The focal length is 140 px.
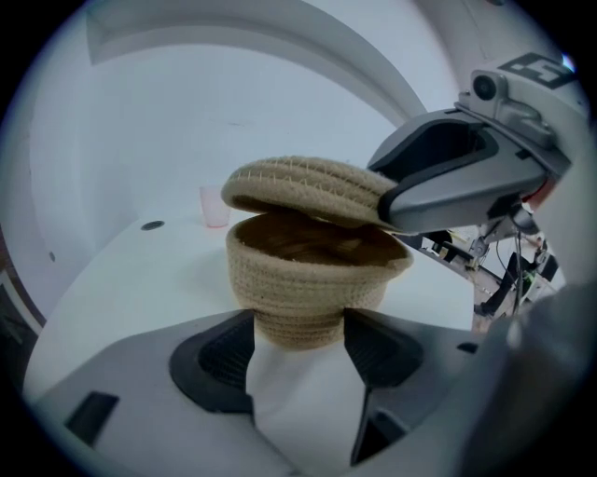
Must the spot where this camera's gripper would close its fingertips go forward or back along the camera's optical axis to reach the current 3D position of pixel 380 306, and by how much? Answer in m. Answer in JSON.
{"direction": "forward", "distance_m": 0.046}

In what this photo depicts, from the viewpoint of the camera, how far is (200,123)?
284 mm

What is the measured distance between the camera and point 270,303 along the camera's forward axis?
0.294 feet

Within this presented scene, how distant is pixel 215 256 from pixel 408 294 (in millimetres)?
312

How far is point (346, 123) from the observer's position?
0.49 metres

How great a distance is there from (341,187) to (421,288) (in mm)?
259

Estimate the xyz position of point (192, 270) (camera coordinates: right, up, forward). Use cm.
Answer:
(-15.4, -4.7, 17.0)

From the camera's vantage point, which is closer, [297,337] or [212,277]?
[297,337]

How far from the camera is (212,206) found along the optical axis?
0.28 m

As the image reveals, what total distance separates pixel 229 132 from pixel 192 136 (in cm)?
11.1

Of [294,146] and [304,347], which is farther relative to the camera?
[294,146]

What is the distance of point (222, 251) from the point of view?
0.23 meters

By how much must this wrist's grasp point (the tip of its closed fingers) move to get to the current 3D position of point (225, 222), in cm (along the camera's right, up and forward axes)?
(-19.2, 9.2, 21.0)

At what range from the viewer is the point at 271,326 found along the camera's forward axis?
9.9cm

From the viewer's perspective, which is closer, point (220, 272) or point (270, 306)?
point (270, 306)

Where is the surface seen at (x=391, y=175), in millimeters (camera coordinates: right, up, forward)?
(57, 39, 76)

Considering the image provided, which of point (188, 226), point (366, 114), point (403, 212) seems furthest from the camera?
point (366, 114)

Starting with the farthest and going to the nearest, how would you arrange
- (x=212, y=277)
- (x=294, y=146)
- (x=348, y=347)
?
(x=294, y=146)
(x=212, y=277)
(x=348, y=347)

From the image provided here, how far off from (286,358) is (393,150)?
17.1cm

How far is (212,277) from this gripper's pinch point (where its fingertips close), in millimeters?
139

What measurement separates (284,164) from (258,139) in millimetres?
454

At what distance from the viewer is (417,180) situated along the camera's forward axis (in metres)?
0.05

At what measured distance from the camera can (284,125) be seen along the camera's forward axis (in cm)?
39.7

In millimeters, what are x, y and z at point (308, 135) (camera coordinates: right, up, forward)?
(29, 375, 448)

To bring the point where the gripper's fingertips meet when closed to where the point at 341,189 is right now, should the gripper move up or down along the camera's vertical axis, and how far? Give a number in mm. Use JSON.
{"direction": "up", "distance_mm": 73}

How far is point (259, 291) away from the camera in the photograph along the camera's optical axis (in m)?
0.09

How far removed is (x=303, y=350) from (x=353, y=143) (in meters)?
0.73
